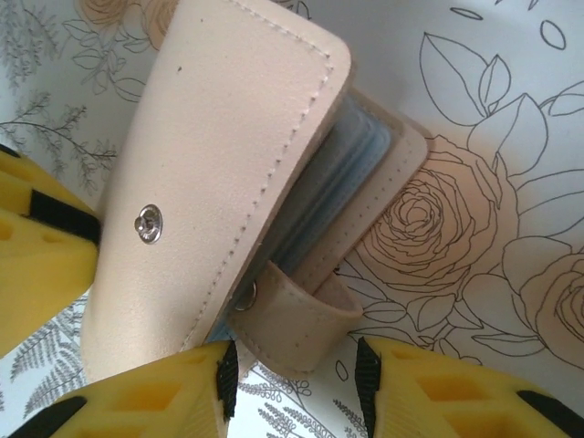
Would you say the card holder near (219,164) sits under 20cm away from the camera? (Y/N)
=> Y
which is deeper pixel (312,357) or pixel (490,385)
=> Pixel (312,357)
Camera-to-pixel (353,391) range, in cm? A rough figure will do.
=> 10cm
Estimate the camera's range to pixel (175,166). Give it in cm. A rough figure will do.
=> 8cm
